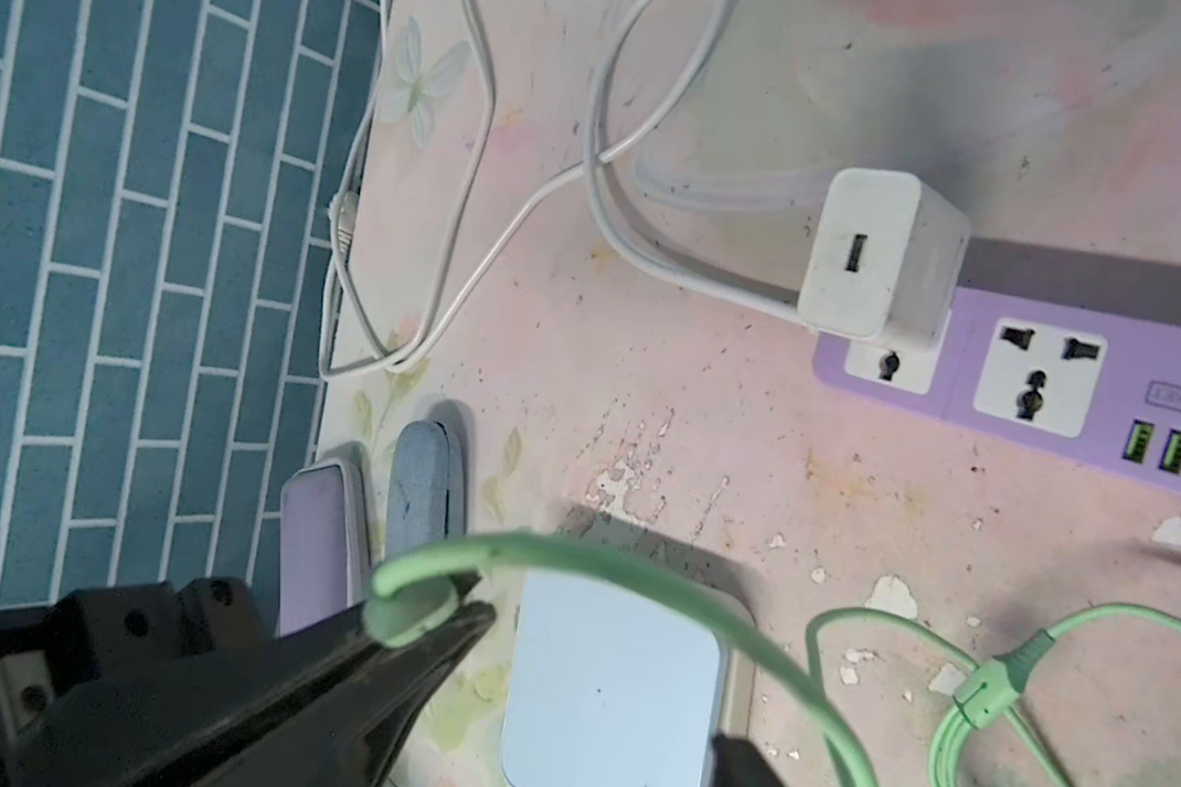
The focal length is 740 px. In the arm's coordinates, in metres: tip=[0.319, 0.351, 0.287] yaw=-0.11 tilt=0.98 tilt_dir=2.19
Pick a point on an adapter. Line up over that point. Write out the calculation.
Adapter: pixel (883, 255)
Spot straight below the gripper: (1032, 602)
Gap right in the picture ≈ -0.013 m
Gap up in the picture ≈ 0.111 m
Picture right, in the arm's axes = (cos(yaw), sin(yaw)) = (cos(-0.11), sin(-0.11)) = (0.994, -0.110)
Picture up, in the arm's axes = (-sin(yaw), cos(yaw)) = (0.110, 0.994)
Move = gap right * picture right + gap up * picture up = -0.013 * (0.994, -0.110) + 0.111 * (0.110, 0.994) = (-0.001, 0.112) m
Target = tip + move = (0.319, 0.351) + (-0.001, 0.112) = (0.318, 0.463) m
Distance to move = sqrt((-0.001)^2 + 0.112^2) = 0.112 m
Already lined up (within 0.02 m)? 0.112 >= 0.02, so no
